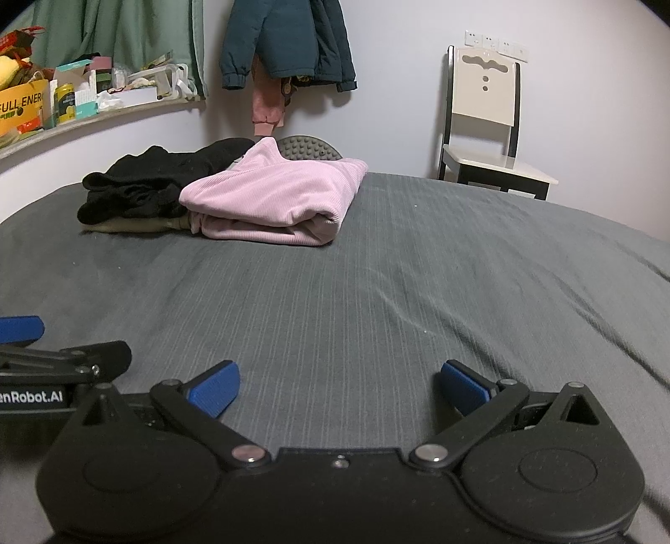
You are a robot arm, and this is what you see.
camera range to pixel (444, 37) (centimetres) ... 102.1
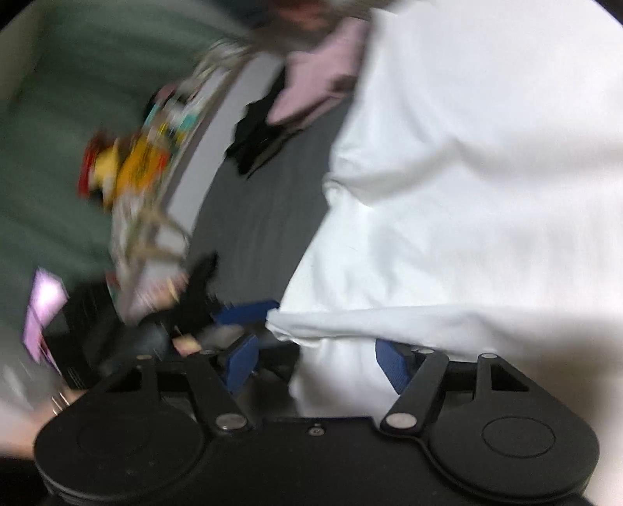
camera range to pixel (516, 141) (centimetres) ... 11.2
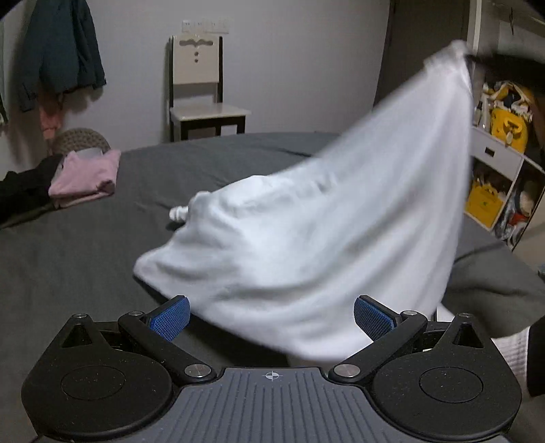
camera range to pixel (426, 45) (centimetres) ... 147.7
